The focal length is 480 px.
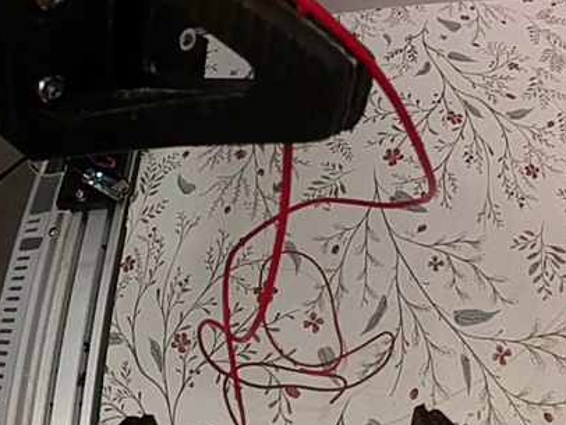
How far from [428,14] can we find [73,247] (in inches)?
18.47

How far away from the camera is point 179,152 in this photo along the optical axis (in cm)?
46.3

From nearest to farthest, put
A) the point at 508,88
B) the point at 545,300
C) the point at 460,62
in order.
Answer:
the point at 545,300 < the point at 508,88 < the point at 460,62

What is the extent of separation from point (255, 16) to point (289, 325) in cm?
30.0

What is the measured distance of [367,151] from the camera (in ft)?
1.380

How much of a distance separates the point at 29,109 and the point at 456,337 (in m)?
0.308

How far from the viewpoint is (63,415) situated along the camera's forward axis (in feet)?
1.098

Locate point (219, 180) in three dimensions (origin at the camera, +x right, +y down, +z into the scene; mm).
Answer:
(-58, -29, 434)

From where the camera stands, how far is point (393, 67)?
18.65 inches

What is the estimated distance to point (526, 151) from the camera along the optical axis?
0.389 metres

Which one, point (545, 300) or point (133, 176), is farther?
point (133, 176)

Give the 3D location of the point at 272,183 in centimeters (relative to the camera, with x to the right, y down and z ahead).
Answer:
(-0.9, -2.6, 42.1)

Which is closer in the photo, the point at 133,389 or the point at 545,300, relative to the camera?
the point at 545,300

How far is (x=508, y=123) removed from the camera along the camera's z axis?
409 mm

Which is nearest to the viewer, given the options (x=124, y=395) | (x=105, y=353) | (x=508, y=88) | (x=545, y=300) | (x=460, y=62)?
(x=545, y=300)

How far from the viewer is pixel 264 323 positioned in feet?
1.154

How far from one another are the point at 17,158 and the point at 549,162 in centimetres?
57.6

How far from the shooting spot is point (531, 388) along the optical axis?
0.286m

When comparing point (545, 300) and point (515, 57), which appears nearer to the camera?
point (545, 300)

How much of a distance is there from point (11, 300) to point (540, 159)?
0.509 m

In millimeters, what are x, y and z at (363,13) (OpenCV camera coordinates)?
(98, -240, 536)

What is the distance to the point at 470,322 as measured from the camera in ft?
1.055

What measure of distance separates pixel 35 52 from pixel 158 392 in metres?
0.303
